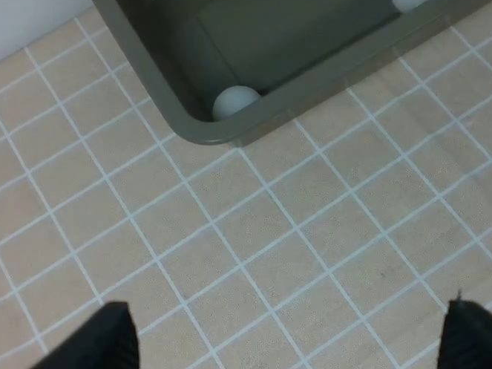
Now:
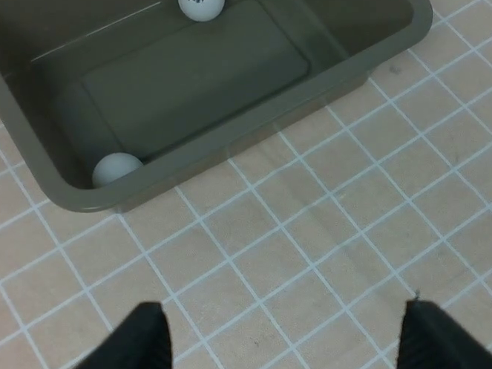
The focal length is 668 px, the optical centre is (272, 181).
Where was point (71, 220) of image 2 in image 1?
[195, 153]
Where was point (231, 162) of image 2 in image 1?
[349, 92]
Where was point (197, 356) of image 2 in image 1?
[324, 285]
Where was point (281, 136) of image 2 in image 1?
[402, 61]
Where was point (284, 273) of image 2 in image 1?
[409, 204]
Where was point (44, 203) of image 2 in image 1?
[167, 138]
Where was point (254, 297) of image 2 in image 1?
[378, 228]
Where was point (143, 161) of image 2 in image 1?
[261, 93]
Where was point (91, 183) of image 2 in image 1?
[212, 117]
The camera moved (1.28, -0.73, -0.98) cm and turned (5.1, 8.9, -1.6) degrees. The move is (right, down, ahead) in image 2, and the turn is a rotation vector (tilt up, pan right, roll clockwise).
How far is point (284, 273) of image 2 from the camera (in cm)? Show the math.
Match in image 1: (409, 204)
Lens distortion: small
Without the rotation = (409, 204) rotated by (-5.1, -8.9, 1.6) degrees = (302, 265)
Parallax in x = 302 - 284 = 18 px
Pixels from centre = 302 - 272 = 30 px
Depth = (focal length * move right - pixels from centre * move ahead) / parallax = (668 * 1.28 - 30 * (-0.98)) / 18 = (855.04 - (-29.4)) / 18 = 884.44 / 18 = 49.1 cm
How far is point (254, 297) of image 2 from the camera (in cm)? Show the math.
Match in image 1: (378, 228)
Lens distortion: small
Without the rotation = (378, 228) rotated by (-5.1, -8.9, 1.6) degrees = (272, 289)
Parallax in x = 272 - 254 = 18 px
Pixels from centre = 272 - 272 = 0 px
Depth = (focal length * move right - pixels from centre * move ahead) / parallax = (668 * 1.28 - 0 * (-0.98)) / 18 = (855.04 - 0) / 18 = 855.04 / 18 = 47.5 cm
